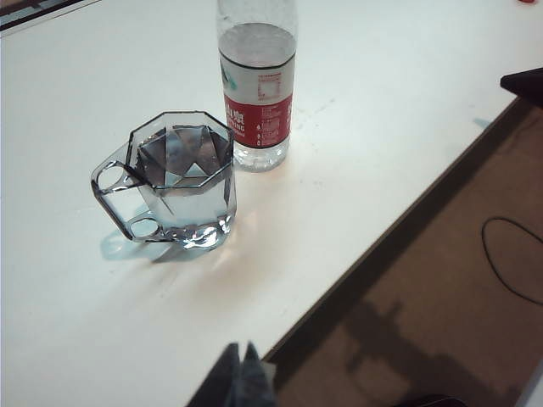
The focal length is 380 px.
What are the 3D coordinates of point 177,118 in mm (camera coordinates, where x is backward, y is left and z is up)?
(-300, 78, 67)

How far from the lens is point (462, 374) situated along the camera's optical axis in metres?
1.072

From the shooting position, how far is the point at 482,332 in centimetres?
114.3

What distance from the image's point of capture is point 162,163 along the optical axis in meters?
0.312

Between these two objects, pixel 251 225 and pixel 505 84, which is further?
pixel 505 84

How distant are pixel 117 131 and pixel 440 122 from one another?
0.375m

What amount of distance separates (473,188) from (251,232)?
133.3cm

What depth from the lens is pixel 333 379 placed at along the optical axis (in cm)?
104.7

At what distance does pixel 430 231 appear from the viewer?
52.65 inches

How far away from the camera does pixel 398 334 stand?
1.125 metres

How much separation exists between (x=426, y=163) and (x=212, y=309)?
274 millimetres

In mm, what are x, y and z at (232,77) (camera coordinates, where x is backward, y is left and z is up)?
(-318, 38, 105)

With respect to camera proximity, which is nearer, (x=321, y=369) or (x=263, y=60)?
(x=263, y=60)

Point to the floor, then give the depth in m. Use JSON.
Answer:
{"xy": [407, 340], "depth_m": 1.116}

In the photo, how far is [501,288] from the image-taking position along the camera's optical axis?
122.8 centimetres

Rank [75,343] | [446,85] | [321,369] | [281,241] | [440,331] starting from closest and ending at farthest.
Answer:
[75,343], [281,241], [446,85], [321,369], [440,331]

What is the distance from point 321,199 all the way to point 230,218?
99 millimetres

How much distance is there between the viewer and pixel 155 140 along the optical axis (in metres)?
0.300
